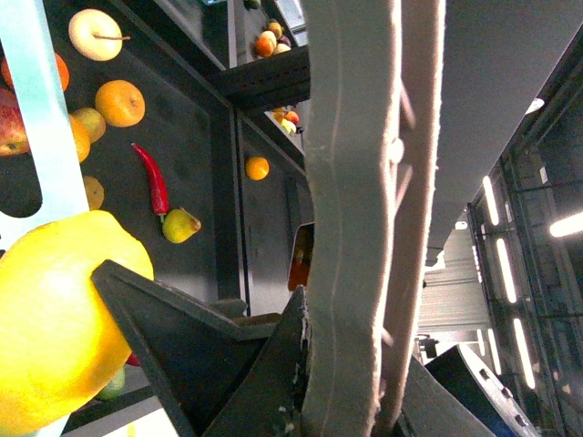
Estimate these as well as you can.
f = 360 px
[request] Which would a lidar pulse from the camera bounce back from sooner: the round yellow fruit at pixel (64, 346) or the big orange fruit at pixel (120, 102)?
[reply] the round yellow fruit
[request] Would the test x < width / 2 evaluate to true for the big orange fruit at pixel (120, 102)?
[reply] yes
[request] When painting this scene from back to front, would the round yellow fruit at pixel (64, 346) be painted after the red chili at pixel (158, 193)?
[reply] yes
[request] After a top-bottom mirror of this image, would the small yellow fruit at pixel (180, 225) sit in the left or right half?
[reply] left
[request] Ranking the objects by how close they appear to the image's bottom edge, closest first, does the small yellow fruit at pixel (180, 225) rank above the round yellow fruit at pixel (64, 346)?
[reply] no
